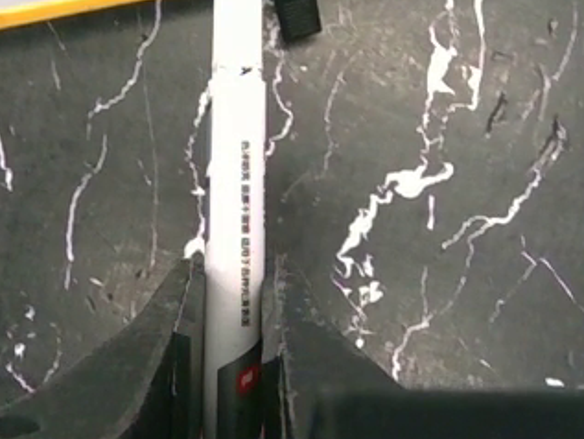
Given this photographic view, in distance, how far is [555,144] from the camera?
0.270 meters

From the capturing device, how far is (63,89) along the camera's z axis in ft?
0.869

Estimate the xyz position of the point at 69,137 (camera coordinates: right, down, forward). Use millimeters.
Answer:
(-75, -28, 267)

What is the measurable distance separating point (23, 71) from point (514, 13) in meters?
0.165

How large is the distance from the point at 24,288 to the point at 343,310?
0.109 metres

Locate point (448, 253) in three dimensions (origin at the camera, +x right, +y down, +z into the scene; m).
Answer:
(0.053, 0.011, 0.274)

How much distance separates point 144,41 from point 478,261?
135 millimetres

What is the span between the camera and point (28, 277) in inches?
10.75

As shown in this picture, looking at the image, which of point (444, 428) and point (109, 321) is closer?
point (444, 428)

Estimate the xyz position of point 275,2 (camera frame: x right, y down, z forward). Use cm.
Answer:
(-0.5, -6.6, 24.0)

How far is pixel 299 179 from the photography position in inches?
10.63

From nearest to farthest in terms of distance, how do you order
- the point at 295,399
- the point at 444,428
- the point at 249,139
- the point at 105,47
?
1. the point at 444,428
2. the point at 295,399
3. the point at 249,139
4. the point at 105,47

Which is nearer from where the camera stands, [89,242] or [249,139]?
[249,139]

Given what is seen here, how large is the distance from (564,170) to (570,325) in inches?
2.10

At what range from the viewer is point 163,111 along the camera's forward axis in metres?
0.266

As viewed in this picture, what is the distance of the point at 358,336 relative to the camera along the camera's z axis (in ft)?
0.910

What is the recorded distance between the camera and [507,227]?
10.75 inches

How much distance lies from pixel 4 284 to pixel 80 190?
42 millimetres

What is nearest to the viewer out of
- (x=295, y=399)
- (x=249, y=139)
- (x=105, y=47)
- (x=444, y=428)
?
(x=444, y=428)

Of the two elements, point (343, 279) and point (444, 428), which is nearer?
point (444, 428)

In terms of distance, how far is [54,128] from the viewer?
26.6 centimetres

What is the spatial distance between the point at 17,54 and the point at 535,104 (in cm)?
17.4

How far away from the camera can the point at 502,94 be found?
267 millimetres
